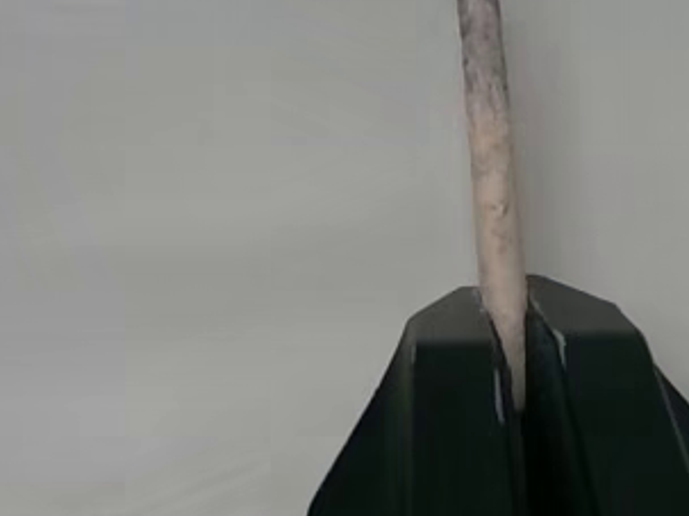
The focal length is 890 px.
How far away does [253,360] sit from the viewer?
103mm

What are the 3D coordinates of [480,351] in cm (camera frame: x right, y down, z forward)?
(1.1, 0.8, 7.4)

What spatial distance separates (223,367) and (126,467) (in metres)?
0.015

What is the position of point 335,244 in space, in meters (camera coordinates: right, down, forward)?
(-0.001, -0.002, 0.103)

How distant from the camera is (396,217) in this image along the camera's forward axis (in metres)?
0.101

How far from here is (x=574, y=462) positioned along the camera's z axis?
6.4 centimetres

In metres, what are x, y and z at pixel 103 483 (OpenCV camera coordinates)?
(-0.027, 0.025, 0.101)

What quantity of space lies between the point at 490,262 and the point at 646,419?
28 millimetres

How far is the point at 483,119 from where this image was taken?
9.4 cm

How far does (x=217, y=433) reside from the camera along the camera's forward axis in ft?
0.332

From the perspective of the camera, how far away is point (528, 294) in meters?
0.086

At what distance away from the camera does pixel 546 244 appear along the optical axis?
0.097m

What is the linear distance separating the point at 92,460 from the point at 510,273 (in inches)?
2.02

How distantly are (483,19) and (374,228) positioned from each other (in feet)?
0.086

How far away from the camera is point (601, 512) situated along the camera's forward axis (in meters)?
0.061

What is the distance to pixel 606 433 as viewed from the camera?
6.6 cm
